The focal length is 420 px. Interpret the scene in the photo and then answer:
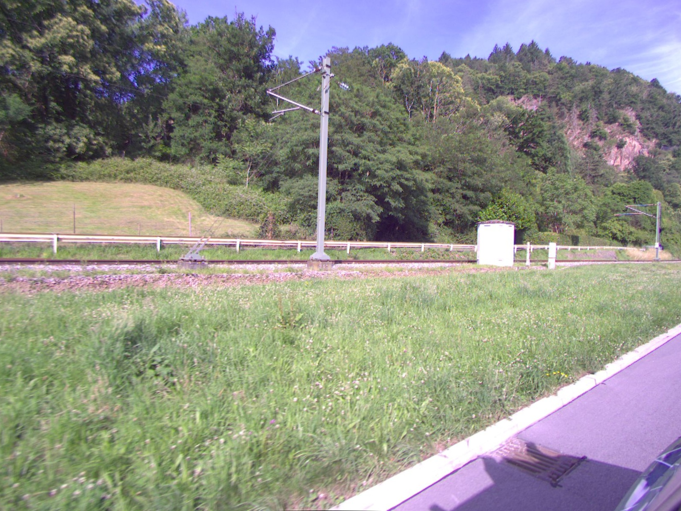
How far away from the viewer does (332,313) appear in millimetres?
7479

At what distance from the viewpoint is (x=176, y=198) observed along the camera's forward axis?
118 ft

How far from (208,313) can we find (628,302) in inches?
360

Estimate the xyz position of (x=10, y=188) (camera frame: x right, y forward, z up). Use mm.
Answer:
(-25249, 31549, 4924)

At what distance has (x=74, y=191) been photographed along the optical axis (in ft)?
110

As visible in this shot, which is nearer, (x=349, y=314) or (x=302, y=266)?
(x=349, y=314)

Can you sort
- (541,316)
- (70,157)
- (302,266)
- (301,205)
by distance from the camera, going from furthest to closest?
(70,157) > (301,205) > (302,266) > (541,316)

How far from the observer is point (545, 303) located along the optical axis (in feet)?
31.7

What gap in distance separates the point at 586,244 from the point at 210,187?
5047cm

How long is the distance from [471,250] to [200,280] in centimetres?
3076

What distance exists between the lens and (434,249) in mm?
33918

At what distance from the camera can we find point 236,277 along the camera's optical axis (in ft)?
39.9

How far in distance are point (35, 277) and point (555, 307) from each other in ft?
36.3

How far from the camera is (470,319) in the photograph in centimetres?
764

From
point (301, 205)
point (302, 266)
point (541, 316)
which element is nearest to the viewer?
point (541, 316)

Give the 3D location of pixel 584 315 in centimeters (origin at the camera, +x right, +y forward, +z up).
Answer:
(476, 842, -113)

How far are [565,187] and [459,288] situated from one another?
194 ft

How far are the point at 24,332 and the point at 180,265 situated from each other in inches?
304

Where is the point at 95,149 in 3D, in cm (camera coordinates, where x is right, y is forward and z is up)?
(-2400, 4071, 999)

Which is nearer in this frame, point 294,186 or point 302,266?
point 302,266

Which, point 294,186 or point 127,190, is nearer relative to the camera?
point 294,186

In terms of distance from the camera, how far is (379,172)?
30554 mm

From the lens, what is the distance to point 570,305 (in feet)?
30.0
